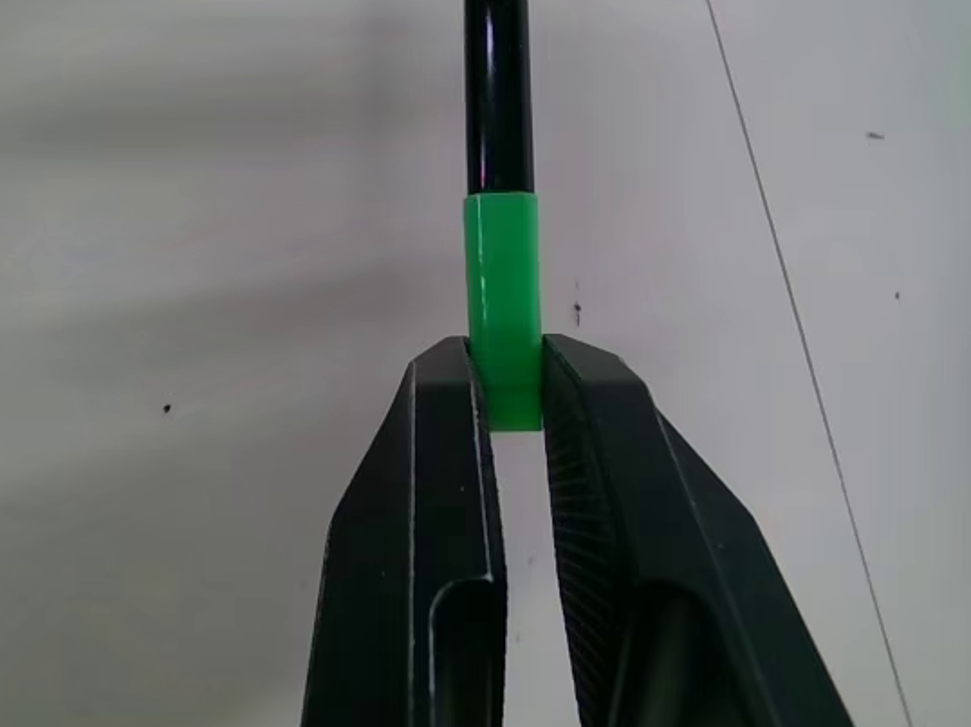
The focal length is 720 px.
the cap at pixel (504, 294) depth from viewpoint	10 cm
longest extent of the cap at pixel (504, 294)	3 cm
